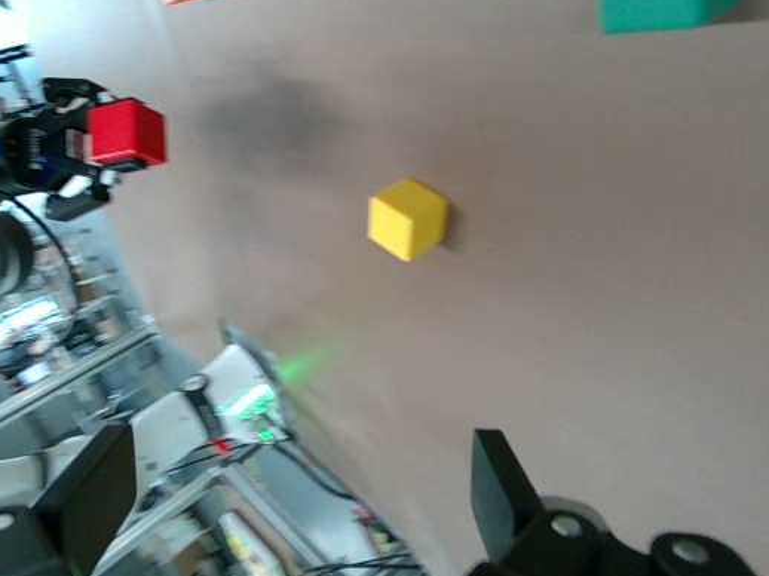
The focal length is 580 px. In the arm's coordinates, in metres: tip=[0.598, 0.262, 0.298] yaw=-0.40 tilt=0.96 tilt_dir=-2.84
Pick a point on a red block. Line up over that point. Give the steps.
Red block: pixel (128, 132)
Spot straight below the gripper: (713, 112)
Gap right in the image: about -0.380 m
Gap up in the image: about -0.091 m
Image right, in the arm's axes = (cos(yaw), sin(yaw)) = (cos(-0.40), sin(-0.40)) = (0.921, -0.389)
Image up, in the arm's axes = (-sin(yaw), cos(yaw)) = (0.389, 0.921)
Move = gap right * image right + gap up * image up = -0.380 * (0.921, -0.389) + (-0.091) * (0.389, 0.921) = (-0.385, 0.064) m
Goal = tip + move = (0.598, 0.262) + (-0.385, 0.064) = (0.213, 0.326) m
Distance to move = sqrt((-0.385)^2 + 0.064^2) = 0.390 m
Lined up before the move (within 0.02 m)? 0.390 >= 0.02, so no
